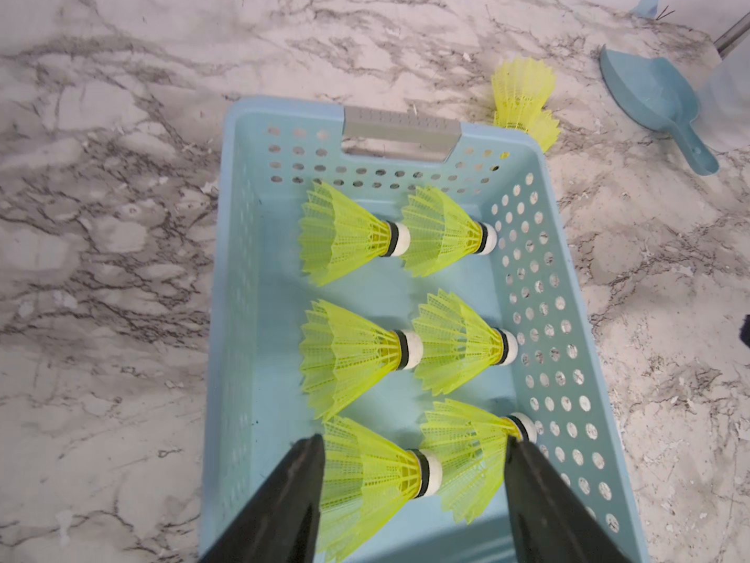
The lateral correction needed for the pale blue storage box seen at [282, 150] is to the left.
The straight-line distance between the gripper tips and the near-end shuttlecock seen at [464, 345] is 0.137 meters.
Pointing the TCP at the pale blue storage box seen at [282, 150] means moving it in the image up.
